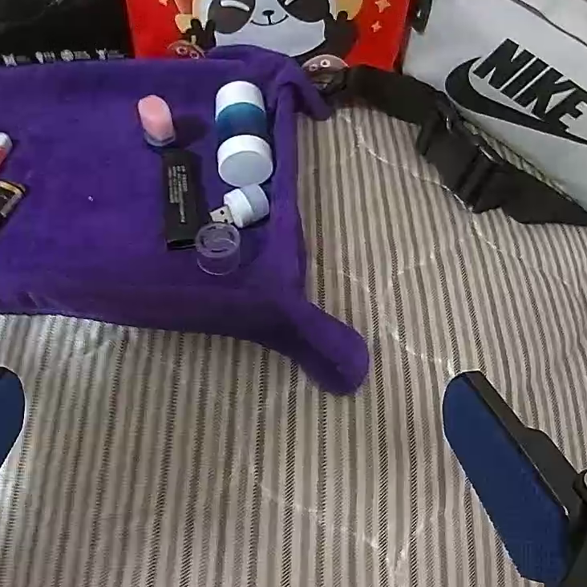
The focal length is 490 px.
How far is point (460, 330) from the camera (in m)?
0.268
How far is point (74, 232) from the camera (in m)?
0.315
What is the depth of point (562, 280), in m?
0.287
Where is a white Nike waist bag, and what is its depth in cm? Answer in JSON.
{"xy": [574, 38], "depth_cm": 25.6}
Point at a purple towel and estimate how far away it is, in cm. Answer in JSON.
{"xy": [84, 248], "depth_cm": 30.7}
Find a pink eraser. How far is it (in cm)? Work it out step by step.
Location: (155, 114)
Edges: (150, 95), (162, 146)
Apparent size = √((162 - 150)² + (146 - 95)²) = 52 px
Actual size ≈ 3.8 cm
Distance = focal length × actual size / apparent size = 490 × 3.8 / 52 = 35.8 cm
